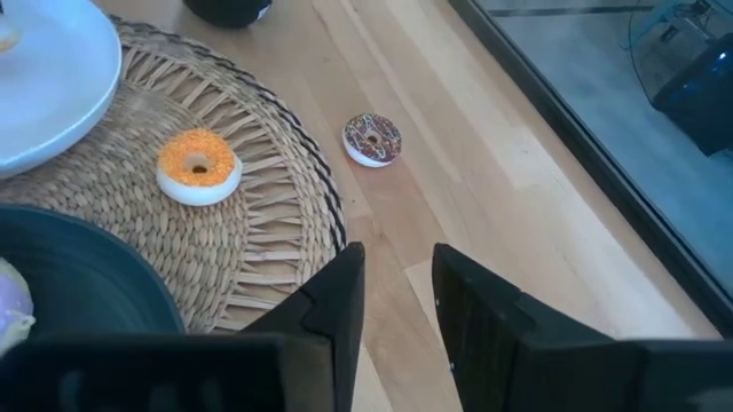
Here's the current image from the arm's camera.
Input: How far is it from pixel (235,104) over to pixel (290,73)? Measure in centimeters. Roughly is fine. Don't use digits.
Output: seven centimetres
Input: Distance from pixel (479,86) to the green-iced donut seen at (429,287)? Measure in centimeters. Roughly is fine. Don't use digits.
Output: not visible
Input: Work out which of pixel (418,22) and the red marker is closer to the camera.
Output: not in the image
